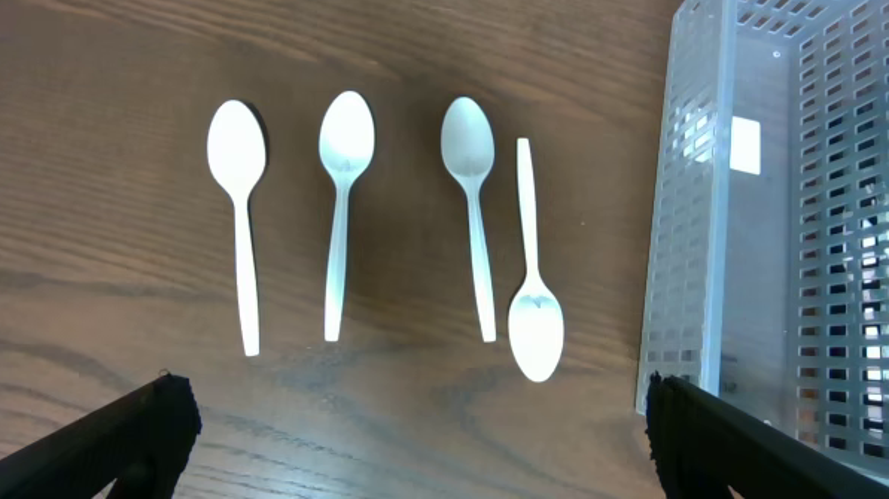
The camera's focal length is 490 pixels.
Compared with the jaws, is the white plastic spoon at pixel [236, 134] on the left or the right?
left
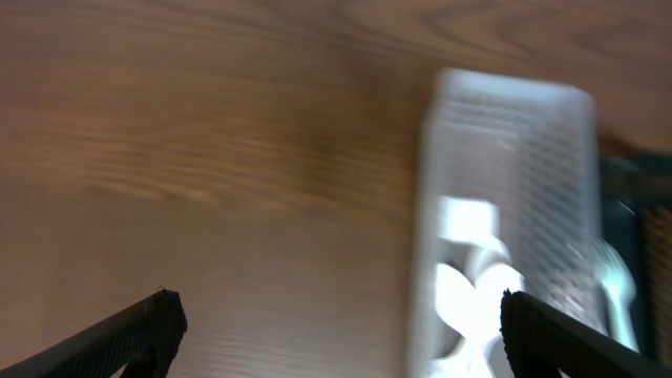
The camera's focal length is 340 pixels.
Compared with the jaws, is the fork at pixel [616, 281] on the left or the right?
right
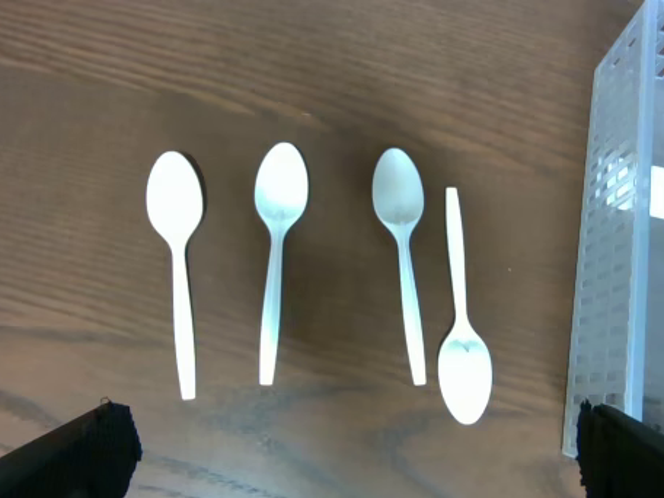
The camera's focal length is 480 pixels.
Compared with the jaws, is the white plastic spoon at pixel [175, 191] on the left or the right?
left
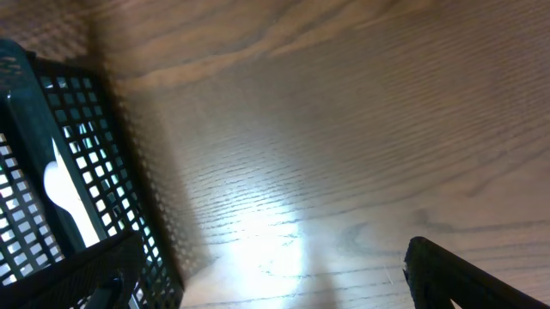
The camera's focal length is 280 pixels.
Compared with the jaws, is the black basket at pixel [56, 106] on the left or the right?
left
